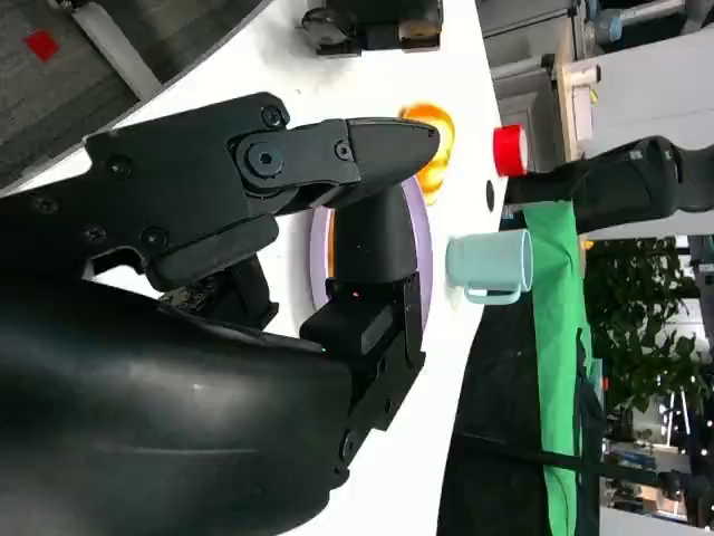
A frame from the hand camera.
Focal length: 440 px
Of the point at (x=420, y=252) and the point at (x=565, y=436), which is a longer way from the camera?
the point at (x=565, y=436)

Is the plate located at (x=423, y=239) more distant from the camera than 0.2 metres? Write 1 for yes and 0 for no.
1

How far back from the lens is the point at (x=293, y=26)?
0.298 metres

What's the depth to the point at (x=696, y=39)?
1.595 metres

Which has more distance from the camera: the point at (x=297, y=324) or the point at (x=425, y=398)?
the point at (x=425, y=398)

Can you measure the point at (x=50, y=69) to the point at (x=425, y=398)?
0.848 metres

